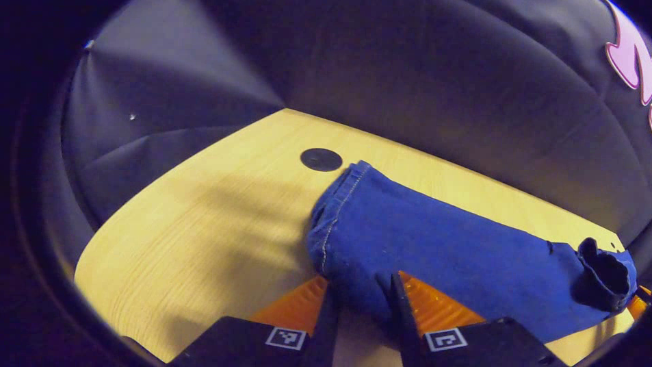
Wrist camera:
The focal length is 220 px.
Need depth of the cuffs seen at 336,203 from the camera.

19.1 centimetres.

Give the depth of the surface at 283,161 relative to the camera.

24.1 centimetres.

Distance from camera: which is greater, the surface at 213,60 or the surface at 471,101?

The surface at 213,60.

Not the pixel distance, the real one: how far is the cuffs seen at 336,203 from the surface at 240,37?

30.6 centimetres.

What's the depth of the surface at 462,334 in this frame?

5.0 centimetres.

